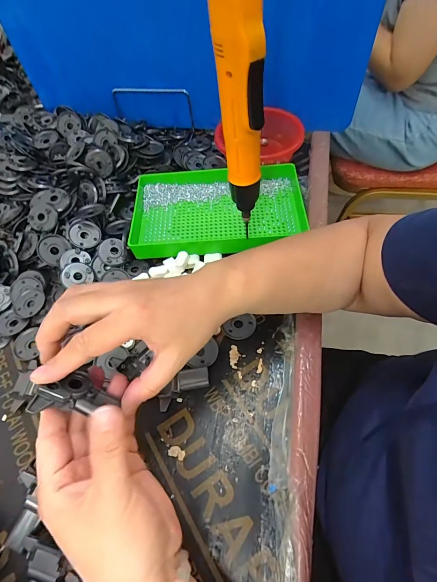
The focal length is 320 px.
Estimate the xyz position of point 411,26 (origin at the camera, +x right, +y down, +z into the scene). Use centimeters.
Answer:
(39.0, -53.4, 63.7)

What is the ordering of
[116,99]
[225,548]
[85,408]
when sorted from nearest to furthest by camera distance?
[85,408] < [225,548] < [116,99]

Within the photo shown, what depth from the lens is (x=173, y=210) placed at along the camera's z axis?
493 millimetres

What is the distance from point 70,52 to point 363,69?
20.70 inches

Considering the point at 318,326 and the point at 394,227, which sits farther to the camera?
the point at 318,326

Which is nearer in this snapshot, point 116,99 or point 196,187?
point 196,187

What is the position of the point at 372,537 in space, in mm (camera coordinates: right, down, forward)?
(135, 216, 276)

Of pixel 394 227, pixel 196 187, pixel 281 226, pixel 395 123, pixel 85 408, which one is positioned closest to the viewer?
pixel 85 408

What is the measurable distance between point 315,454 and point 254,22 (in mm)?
361

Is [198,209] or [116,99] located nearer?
[198,209]

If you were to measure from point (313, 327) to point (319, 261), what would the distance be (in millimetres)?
99

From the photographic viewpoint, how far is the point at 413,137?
82.2 cm

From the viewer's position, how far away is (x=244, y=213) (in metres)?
0.355

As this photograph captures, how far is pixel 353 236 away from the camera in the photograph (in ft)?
1.128

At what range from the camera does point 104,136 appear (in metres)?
0.520

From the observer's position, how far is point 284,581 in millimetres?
265

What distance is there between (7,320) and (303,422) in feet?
1.261

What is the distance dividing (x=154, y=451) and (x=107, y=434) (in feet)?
0.449

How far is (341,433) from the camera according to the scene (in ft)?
1.194

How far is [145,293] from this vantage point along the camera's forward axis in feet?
0.795

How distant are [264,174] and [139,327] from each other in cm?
36.6

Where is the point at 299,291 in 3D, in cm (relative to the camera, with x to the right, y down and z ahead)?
(8.4, 0.1, 32.6)

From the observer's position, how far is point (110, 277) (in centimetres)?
43.5
